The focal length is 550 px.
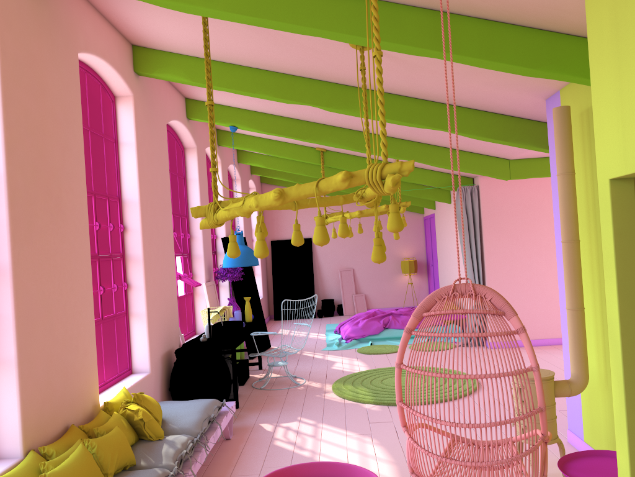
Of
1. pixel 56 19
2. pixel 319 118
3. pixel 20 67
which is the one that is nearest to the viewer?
pixel 20 67

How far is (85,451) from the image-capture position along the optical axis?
11.0ft

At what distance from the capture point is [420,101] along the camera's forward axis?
566 cm

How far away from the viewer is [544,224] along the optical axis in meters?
9.27

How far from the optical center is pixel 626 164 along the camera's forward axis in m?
2.50

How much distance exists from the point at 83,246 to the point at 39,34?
1574mm

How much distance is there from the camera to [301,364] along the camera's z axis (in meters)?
9.00

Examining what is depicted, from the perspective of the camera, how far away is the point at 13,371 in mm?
3381

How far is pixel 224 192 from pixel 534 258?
5592 mm

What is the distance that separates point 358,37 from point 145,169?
3153 mm

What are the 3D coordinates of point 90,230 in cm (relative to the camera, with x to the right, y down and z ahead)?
(-206, -13, 498)

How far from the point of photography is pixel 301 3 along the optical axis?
3673 millimetres

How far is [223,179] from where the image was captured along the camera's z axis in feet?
33.3

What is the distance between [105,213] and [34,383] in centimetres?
216

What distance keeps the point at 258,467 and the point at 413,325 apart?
2.42m

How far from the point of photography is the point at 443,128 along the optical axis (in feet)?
18.5

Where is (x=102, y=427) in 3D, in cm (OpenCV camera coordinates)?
(-152, 128, 388)

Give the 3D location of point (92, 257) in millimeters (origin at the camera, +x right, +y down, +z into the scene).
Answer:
(-2036, 114, 4982)

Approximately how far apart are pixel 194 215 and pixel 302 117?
376 cm

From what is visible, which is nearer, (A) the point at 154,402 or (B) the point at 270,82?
(A) the point at 154,402

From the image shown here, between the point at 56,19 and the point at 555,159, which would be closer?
the point at 56,19

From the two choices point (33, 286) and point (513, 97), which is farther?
point (513, 97)

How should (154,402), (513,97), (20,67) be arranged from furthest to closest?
1. (513,97)
2. (154,402)
3. (20,67)
